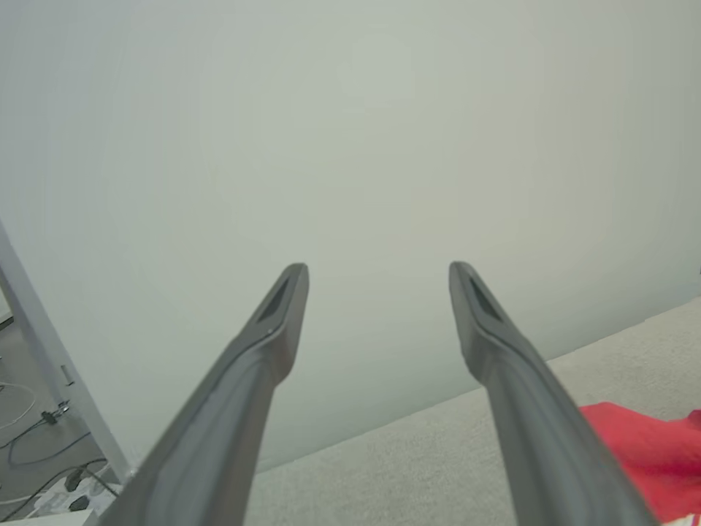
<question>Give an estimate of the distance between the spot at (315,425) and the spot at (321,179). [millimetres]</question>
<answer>414</answer>
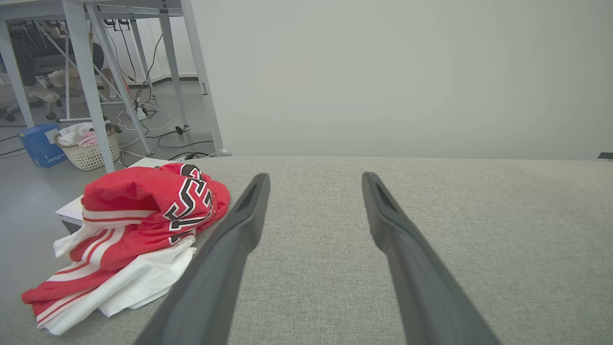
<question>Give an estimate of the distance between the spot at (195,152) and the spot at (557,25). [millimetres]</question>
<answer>1430</answer>
